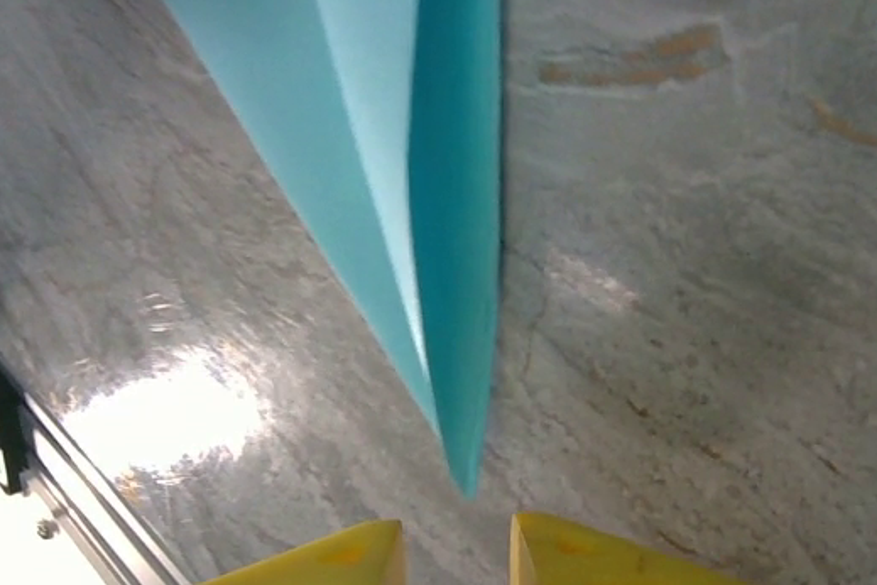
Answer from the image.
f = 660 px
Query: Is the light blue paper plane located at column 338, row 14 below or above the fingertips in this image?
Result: above
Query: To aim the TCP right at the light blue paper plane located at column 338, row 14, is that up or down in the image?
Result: up
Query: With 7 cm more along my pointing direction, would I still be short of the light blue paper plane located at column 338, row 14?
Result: no
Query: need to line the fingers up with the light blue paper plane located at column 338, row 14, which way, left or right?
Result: left
